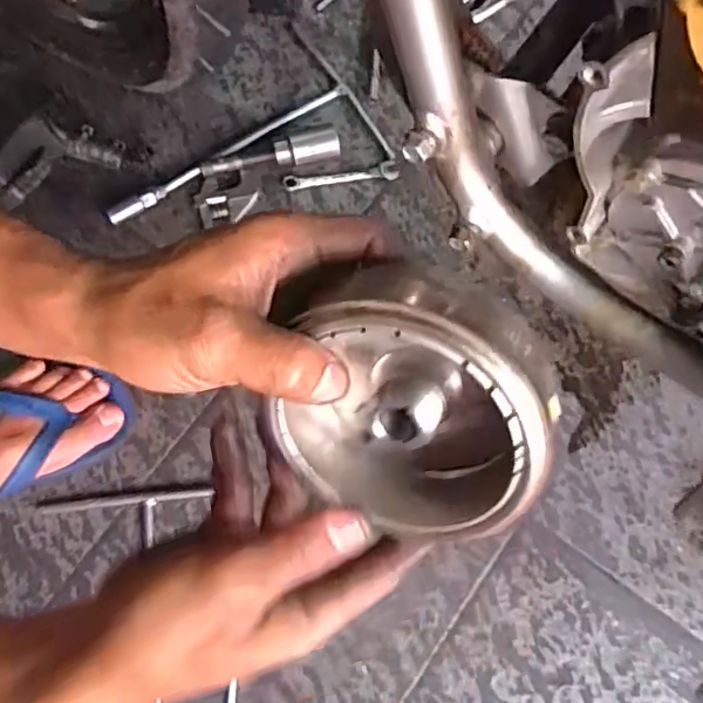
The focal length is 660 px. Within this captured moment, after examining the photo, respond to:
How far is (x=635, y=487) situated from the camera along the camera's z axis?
60.8cm

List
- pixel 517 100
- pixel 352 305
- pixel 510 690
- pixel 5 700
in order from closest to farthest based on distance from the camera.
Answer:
pixel 352 305 < pixel 5 700 < pixel 517 100 < pixel 510 690

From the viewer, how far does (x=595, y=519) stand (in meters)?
0.60

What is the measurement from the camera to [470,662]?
1.863 feet

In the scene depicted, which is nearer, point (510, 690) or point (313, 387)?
point (313, 387)

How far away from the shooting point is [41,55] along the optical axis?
0.70 meters

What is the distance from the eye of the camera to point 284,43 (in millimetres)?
726

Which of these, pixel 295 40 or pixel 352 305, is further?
pixel 295 40

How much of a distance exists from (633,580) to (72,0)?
0.76 meters

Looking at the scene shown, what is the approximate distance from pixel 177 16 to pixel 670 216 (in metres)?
0.36

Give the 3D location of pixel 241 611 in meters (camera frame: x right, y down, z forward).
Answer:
(-0.041, 0.098, 0.250)

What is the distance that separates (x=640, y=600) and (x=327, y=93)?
0.57 m

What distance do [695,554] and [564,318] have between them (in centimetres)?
24.2

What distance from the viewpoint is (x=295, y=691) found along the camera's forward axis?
56.0 cm

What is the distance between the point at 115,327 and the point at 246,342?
5.4cm

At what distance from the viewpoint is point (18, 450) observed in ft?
1.82

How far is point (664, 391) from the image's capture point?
2.070 feet

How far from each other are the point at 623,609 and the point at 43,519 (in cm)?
51.9

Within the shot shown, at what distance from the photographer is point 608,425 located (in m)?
0.62

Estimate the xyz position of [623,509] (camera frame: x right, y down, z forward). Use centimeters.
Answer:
(24.9, 14.4, 60.5)

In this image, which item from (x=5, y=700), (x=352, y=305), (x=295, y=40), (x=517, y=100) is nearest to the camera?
(x=352, y=305)

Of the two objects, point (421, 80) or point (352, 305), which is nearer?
point (352, 305)

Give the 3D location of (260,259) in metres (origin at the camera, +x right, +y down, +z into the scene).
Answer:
(-0.035, -0.036, 0.256)
